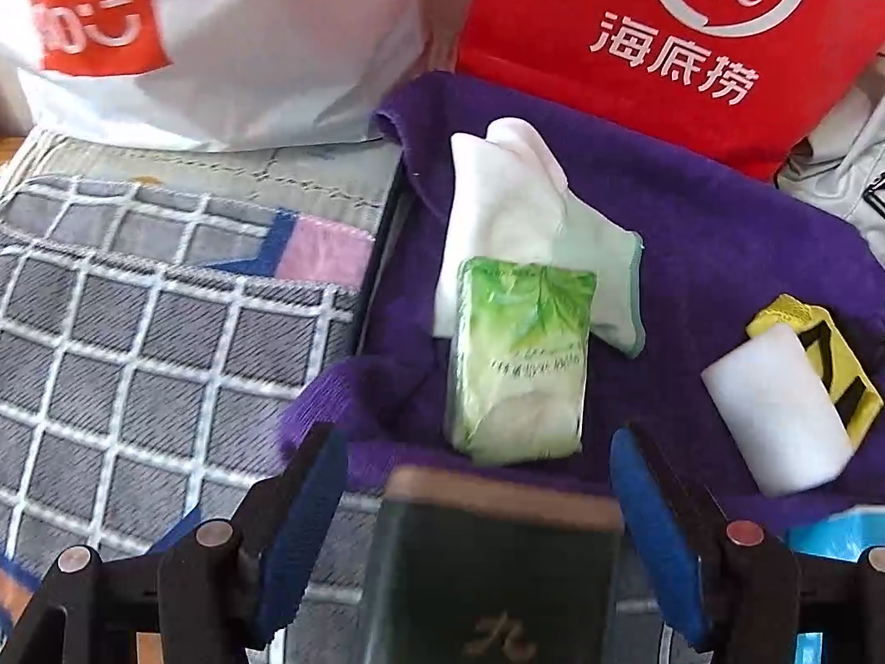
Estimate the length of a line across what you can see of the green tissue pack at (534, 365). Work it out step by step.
Physical size: about 5.3 cm
Edge pixels: (451, 357), (586, 370)
Size in the image = sqrt((586 - 451)^2 + (370 - 357)^2) = 136 px
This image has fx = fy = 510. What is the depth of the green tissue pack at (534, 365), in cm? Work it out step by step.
Distance from the camera = focal length * physical size / size in the image = 510 * 5.3 / 136 = 19.9 cm
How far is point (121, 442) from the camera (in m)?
0.17
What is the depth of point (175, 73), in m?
0.17
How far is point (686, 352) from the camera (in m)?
0.26
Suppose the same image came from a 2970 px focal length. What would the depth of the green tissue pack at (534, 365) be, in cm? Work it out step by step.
Distance from the camera = focal length * physical size / size in the image = 2970 * 5.3 / 136 = 115.7 cm
